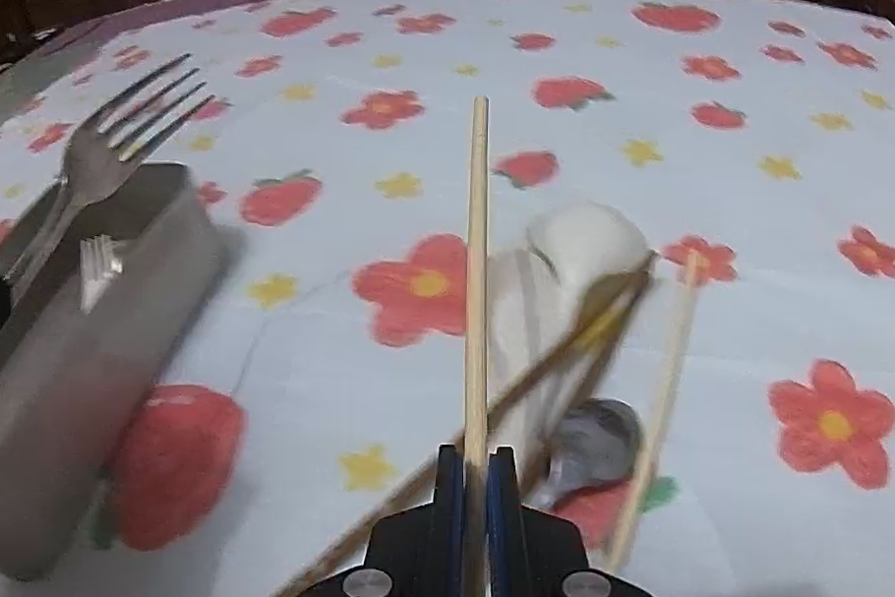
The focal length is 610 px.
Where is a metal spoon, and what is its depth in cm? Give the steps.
Pixel: (595, 443)
Endpoints: (550, 444), (630, 474)
Apparent size = sqrt((630 - 550)^2 + (474 - 444)^2) = 85 px
Actual size ≈ 2.9 cm
Depth = focal length * actual size / apparent size = 610 * 2.9 / 85 = 20.8 cm
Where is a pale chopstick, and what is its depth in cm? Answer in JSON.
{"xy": [693, 261], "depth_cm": 26.4}
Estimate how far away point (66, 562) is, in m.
0.19
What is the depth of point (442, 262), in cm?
28.2
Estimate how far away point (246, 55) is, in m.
0.52
